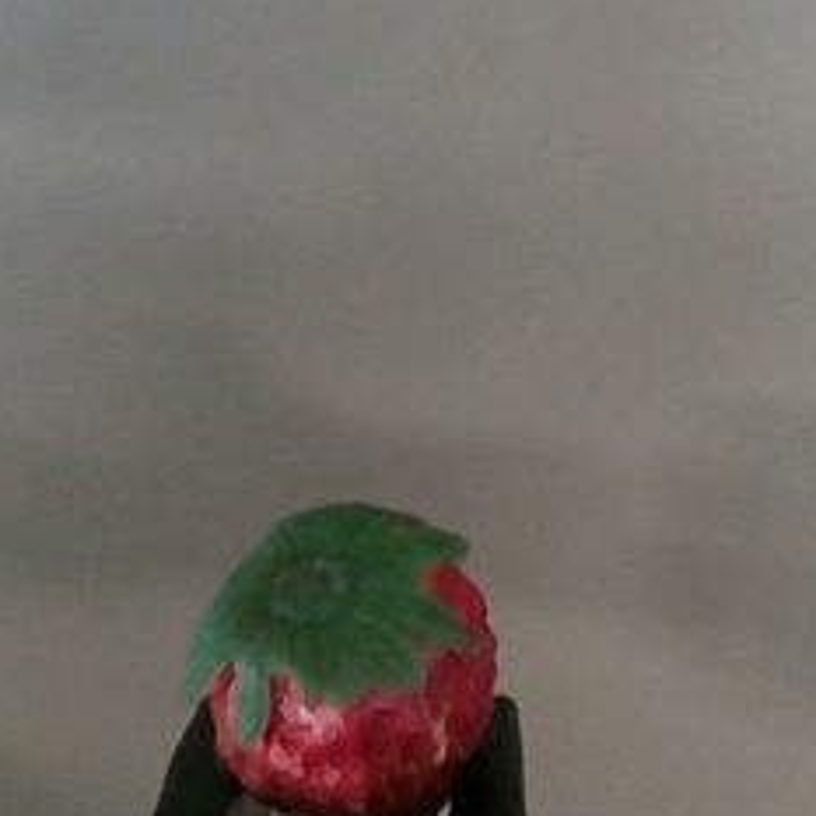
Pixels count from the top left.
Input: Can you estimate how wide the small red strawberry actually is? Answer in a sentence.
Output: The breadth of the small red strawberry is about 31 mm.
Input: Tell me how far into the scene the small red strawberry sits, measured from the camera. Answer in a sentence.
Output: The small red strawberry has a depth from the camera of 138 mm.
